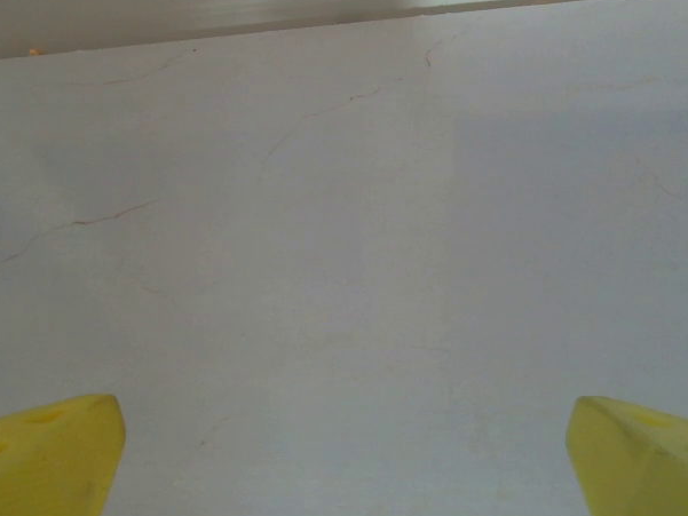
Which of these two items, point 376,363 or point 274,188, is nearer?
point 376,363

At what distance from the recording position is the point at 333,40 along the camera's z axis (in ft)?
1.203

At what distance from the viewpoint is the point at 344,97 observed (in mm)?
309

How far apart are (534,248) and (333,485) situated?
13.4 centimetres

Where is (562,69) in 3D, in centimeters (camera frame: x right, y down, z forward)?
(14.5, -12.5, 29.8)

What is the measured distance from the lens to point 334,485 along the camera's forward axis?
15.4cm

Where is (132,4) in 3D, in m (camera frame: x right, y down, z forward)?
(-0.198, -0.238, 0.414)

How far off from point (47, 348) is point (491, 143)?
25.3cm

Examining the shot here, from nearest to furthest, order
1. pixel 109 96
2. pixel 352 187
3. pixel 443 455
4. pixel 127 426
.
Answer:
1. pixel 443 455
2. pixel 127 426
3. pixel 352 187
4. pixel 109 96

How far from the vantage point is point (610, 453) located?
0.081 meters

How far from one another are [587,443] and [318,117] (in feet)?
0.838

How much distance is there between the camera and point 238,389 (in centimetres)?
18.1

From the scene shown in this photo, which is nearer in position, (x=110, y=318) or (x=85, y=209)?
(x=110, y=318)

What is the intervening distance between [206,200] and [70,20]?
1.060ft

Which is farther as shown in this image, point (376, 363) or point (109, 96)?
point (109, 96)

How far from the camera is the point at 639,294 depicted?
185 mm

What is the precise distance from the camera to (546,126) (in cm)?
26.2

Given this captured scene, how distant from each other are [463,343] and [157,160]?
0.225 meters

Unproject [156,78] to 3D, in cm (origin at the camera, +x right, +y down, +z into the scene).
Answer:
(-15.4, -14.8, 36.6)

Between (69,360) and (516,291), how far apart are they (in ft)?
0.660

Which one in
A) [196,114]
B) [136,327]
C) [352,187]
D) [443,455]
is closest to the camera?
[443,455]

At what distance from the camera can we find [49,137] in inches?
12.92

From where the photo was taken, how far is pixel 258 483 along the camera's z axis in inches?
6.18
